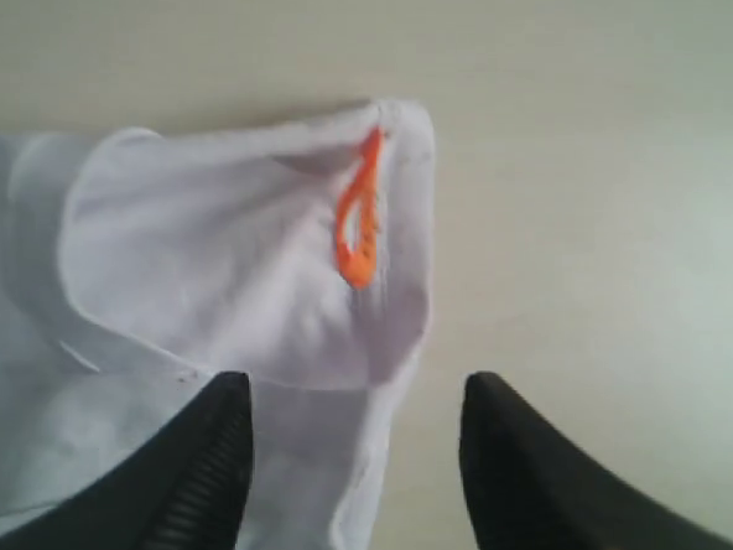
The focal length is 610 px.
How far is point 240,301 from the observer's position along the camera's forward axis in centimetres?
20.0

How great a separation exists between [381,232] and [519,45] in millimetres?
92

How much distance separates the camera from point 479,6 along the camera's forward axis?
228 mm

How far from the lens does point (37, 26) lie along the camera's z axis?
0.188 m

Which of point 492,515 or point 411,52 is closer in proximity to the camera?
point 492,515

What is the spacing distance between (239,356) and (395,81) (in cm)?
11.1

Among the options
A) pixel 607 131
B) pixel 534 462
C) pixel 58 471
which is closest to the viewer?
pixel 534 462

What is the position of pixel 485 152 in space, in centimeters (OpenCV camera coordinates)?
(4.5, -4.6, 22.7)

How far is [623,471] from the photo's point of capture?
241 mm

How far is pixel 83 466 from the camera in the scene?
6.85 inches

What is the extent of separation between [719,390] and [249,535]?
0.191m

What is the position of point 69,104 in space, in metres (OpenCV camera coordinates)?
(-0.094, -0.054, 0.190)

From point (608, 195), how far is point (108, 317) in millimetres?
187

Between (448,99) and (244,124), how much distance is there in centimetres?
7.5

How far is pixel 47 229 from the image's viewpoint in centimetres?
18.8

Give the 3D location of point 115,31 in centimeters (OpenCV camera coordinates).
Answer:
(-8.1, -7.9, 19.4)

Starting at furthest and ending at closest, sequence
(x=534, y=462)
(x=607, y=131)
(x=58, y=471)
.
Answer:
(x=607, y=131)
(x=58, y=471)
(x=534, y=462)

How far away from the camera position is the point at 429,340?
221mm

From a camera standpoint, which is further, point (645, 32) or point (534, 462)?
point (645, 32)

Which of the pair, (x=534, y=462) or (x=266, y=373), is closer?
(x=534, y=462)

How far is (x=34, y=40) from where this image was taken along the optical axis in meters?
0.188

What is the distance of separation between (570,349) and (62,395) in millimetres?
175

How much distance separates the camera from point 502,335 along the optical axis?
22.8 centimetres
